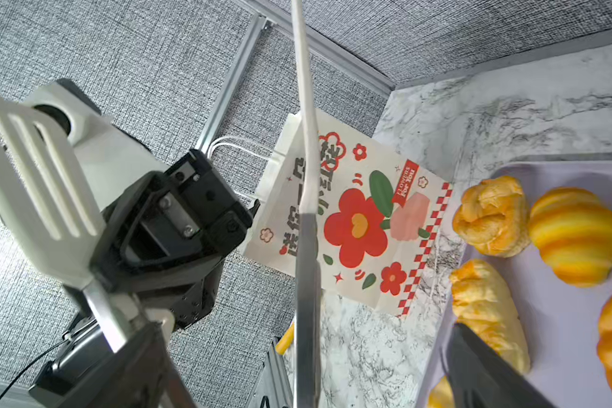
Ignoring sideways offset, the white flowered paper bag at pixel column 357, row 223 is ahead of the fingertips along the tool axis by 31.2 cm.
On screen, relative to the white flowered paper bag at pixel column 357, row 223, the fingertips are lower.
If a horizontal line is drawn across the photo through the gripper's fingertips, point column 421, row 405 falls below it.
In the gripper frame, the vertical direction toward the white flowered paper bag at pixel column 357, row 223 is down.
